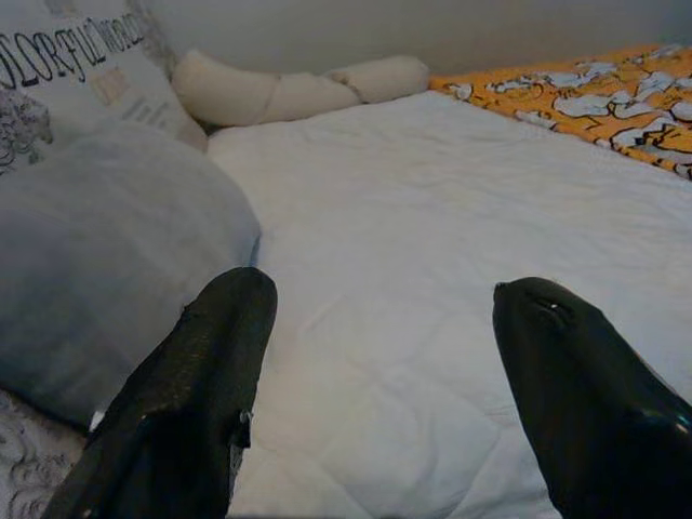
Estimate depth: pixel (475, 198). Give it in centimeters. 68.5cm
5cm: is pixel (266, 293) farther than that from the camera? yes
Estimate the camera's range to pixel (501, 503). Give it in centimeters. 34.9cm
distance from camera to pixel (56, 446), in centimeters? 25.8cm
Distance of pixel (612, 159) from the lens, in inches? 29.6in
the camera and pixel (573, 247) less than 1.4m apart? yes
